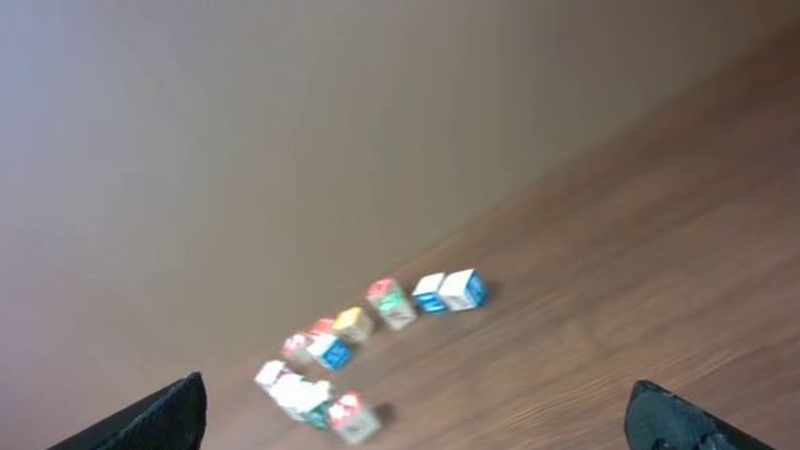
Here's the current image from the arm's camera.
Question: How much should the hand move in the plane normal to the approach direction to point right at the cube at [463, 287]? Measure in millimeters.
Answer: 46 mm to the right, 154 mm down

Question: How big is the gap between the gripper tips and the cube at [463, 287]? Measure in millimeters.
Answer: roughly 348 mm

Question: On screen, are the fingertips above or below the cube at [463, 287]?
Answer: below

